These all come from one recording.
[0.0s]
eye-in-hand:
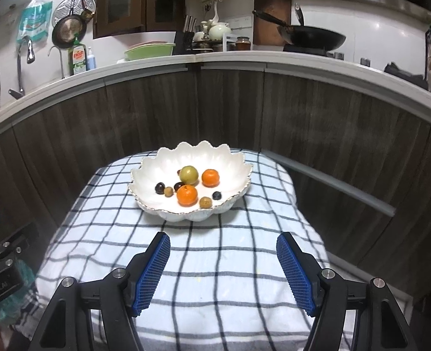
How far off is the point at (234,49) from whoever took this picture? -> 1.094 metres.
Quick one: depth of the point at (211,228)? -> 0.365 metres, roughly.
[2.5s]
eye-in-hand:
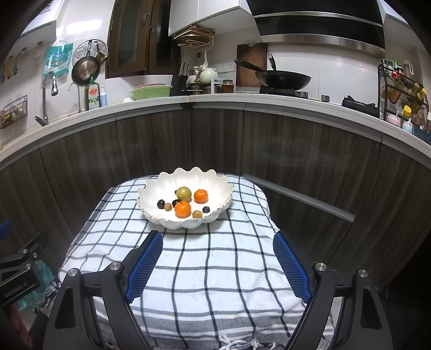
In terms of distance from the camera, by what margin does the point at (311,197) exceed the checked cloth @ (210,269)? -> Just about 0.309 metres.
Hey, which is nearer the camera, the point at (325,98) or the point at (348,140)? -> The point at (348,140) is the nearer one.
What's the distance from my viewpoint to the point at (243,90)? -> That's 1.156 metres.
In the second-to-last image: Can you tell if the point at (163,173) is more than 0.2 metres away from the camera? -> Yes.
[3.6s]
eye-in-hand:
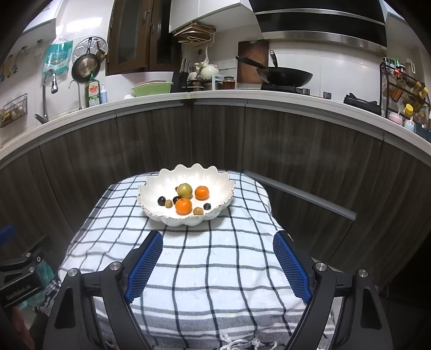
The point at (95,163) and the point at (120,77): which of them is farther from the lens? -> The point at (120,77) is farther.
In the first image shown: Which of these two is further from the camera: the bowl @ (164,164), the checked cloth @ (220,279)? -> That would be the bowl.
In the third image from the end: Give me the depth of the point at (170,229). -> Estimated at 0.367 metres.
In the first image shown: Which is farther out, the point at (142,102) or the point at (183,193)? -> The point at (142,102) lies farther out.
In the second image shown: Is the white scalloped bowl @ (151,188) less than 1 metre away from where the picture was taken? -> Yes.
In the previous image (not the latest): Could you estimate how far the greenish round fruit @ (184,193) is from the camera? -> Its depth is about 0.490 metres.
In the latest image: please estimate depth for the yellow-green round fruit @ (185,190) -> Its depth is about 0.485 metres.
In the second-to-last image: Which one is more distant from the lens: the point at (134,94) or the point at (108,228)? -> The more distant is the point at (134,94).
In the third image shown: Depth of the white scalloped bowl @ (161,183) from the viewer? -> Roughly 0.535 metres from the viewpoint.
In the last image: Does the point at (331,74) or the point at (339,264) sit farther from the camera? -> Probably the point at (331,74).
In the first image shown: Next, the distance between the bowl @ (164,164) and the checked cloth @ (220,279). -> Approximately 0.345 metres.
